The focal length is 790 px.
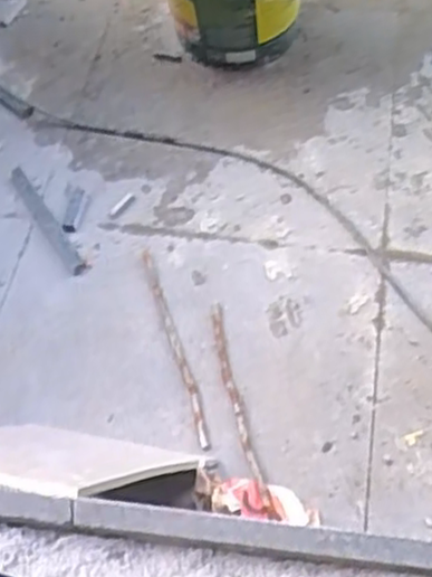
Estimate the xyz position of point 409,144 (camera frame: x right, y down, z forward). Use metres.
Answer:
(0.335, -0.248, 1.341)

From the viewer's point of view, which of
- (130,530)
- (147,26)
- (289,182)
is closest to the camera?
(130,530)

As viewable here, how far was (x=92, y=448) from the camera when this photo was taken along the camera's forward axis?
114.8cm

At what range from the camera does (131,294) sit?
126.5cm

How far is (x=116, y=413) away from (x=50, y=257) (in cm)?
28.9

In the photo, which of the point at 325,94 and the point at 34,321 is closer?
the point at 34,321

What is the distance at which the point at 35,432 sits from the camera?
3.740 feet

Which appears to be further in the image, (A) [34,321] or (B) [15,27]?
(B) [15,27]

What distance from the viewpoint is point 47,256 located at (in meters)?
1.309

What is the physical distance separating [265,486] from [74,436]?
28.0 centimetres

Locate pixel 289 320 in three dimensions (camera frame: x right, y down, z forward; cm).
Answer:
(11.3, 4.8, 122.3)

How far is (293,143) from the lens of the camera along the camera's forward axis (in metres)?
1.356

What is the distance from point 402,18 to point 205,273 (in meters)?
0.639

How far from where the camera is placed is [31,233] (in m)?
1.334

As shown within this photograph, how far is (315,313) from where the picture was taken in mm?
1225

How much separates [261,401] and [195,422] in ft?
0.319

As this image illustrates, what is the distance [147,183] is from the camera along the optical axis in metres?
1.351

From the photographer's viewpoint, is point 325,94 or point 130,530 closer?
point 130,530

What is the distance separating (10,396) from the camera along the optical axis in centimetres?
120.5

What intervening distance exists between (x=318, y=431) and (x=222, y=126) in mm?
555

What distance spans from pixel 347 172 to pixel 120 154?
1.306 feet

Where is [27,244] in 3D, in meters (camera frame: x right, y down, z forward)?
(-0.307, -0.074, 1.325)

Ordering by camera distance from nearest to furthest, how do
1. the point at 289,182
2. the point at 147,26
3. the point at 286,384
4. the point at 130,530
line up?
the point at 130,530 < the point at 286,384 < the point at 289,182 < the point at 147,26
